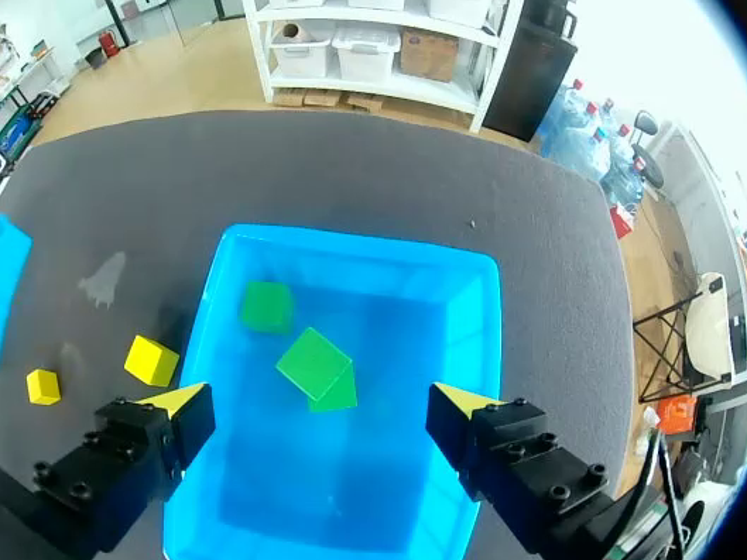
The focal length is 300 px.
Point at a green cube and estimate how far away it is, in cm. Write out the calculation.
Location: (314, 364)
Opposite edges: (305, 393), (344, 354)
Size in the image = sqrt((344 - 305)**2 + (393 - 354)**2) = 55 px
Physical size ~ 2.8 cm
Depth = focal length * physical size / size in the image = 300 * 2.8 / 55 = 15.3 cm
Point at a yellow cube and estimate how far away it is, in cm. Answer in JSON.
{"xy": [150, 363], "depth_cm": 18.8}
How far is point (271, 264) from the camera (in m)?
0.198
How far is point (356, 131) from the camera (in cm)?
29.7
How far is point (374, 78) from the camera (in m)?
1.145
